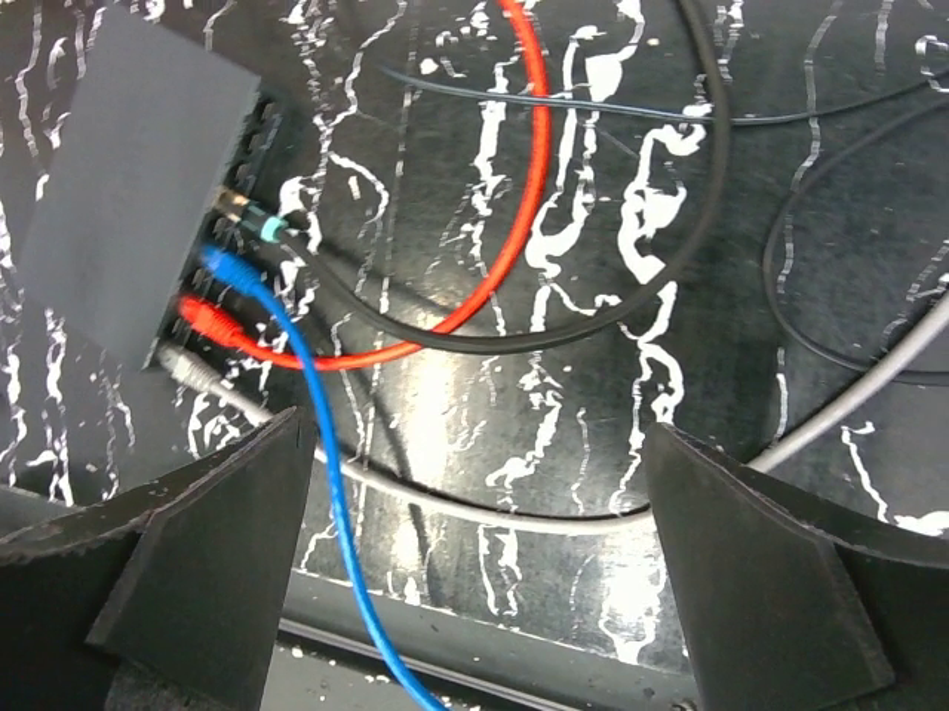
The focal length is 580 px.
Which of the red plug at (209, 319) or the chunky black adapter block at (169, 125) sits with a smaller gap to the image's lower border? the red plug
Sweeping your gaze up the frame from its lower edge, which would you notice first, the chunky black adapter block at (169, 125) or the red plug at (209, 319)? the red plug
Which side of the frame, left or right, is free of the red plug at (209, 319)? right
